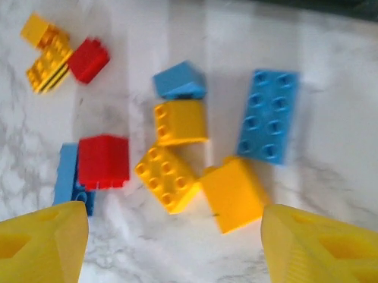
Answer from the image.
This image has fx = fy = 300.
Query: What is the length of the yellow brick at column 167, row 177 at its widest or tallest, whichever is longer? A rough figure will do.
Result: 5 centimeters.
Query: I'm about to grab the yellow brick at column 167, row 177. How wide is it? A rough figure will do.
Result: 3 centimeters.
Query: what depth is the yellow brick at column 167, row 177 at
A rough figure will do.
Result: 22 centimeters.
